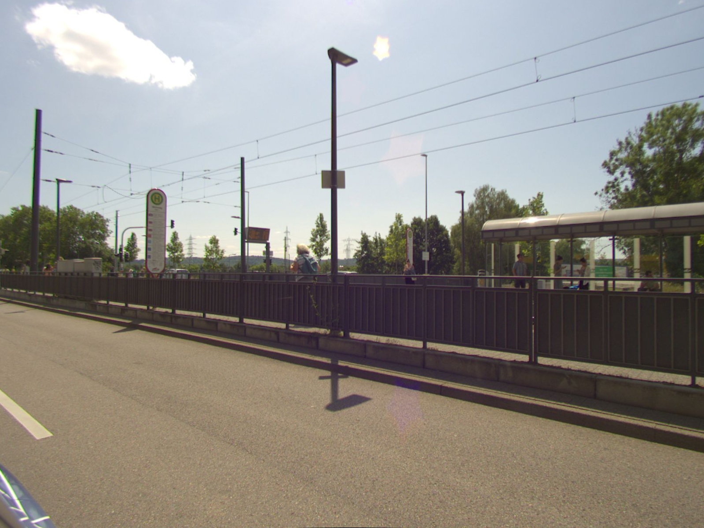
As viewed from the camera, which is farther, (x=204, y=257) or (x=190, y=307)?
(x=204, y=257)

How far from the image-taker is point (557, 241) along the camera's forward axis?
657 inches

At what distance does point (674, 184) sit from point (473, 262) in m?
28.6

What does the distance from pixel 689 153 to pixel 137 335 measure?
53.6m

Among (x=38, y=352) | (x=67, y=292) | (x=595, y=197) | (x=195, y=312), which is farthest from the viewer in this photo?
(x=595, y=197)

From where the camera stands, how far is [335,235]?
282 inches

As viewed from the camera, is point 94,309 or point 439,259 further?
point 439,259

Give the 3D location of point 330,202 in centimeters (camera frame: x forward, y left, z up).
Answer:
(714, 35, 97)

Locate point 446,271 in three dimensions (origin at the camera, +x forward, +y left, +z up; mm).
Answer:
(78978, -17004, -1266)

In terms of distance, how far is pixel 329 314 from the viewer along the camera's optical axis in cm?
704

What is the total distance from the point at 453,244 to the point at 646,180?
95.0ft

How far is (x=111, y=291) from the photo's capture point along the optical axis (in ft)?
43.2

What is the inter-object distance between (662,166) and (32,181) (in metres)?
48.0

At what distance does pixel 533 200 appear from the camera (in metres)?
35.5

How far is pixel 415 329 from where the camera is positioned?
5.89m

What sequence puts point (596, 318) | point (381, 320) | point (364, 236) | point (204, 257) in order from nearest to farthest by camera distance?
point (596, 318), point (381, 320), point (204, 257), point (364, 236)

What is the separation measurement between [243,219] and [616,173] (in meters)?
36.8

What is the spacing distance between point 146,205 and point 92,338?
3.72 meters

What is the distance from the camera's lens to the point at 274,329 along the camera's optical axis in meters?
8.13

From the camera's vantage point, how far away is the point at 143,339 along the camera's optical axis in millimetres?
9349

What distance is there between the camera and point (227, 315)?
887 centimetres

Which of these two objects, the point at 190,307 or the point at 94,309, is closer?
the point at 190,307

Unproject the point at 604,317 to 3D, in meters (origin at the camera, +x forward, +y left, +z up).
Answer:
(4.39, -2.53, -0.52)
